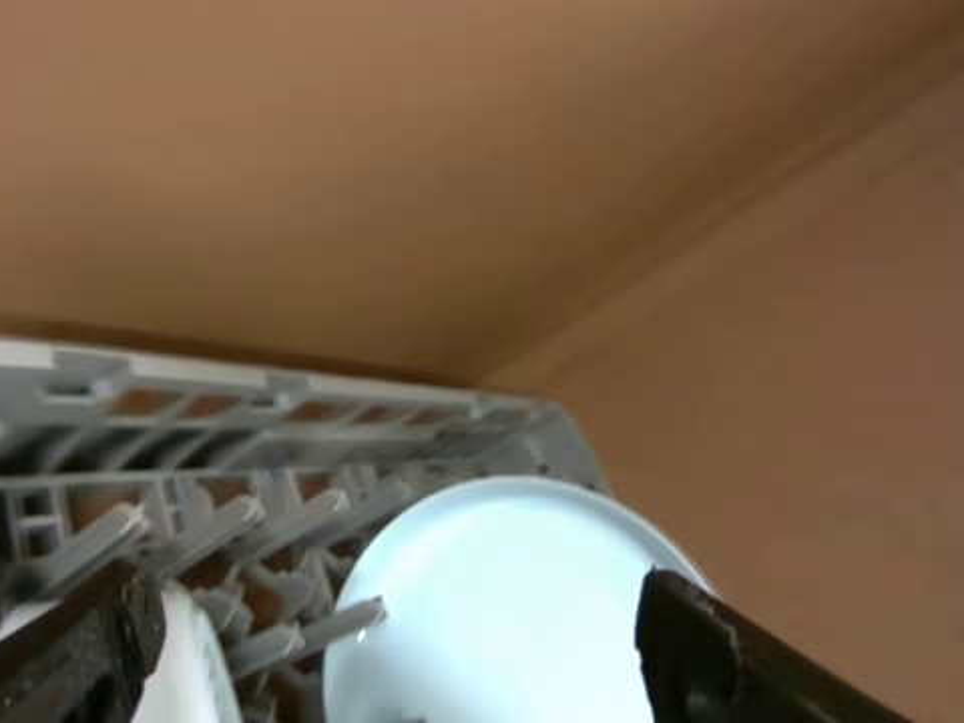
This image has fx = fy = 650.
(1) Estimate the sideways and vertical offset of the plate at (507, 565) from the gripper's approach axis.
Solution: Right: 5.2 cm; down: 14.8 cm.
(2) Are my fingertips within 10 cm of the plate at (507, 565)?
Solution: No.
